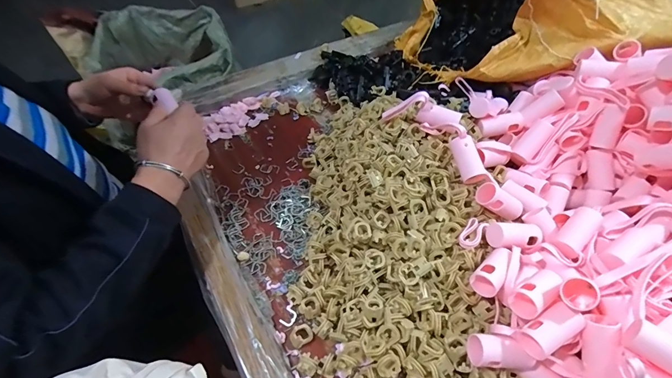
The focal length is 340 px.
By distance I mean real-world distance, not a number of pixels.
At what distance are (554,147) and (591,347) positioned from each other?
11.01 inches

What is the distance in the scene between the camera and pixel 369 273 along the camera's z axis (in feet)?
1.403

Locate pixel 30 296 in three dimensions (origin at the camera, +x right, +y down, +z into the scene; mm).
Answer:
(-286, 101, 318)

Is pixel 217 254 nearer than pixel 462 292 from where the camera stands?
No

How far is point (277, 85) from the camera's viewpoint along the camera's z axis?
69.2 cm

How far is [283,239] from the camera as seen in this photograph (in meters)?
0.489

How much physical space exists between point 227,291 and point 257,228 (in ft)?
0.346

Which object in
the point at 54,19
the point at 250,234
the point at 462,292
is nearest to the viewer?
the point at 462,292

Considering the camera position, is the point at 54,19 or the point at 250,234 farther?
the point at 54,19

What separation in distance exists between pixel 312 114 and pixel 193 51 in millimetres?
569

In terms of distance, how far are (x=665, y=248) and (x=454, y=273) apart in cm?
21.3

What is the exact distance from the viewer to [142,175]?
40.7cm

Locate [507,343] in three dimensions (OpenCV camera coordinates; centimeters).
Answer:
(17.8, 16.0, 34.7)

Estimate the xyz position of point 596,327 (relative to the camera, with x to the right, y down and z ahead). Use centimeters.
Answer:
(26.4, 14.0, 33.9)

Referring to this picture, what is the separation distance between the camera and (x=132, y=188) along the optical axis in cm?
39.6

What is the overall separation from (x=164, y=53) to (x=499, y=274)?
1069 millimetres

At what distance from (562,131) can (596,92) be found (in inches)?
2.99

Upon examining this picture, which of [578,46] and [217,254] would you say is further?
[578,46]

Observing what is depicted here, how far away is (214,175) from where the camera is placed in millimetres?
566

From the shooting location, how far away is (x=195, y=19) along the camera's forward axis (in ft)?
3.154

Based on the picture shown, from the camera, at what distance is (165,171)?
426mm

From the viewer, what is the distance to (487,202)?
43.1 centimetres

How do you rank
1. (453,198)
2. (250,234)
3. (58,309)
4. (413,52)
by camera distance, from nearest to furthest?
1. (58,309)
2. (453,198)
3. (250,234)
4. (413,52)
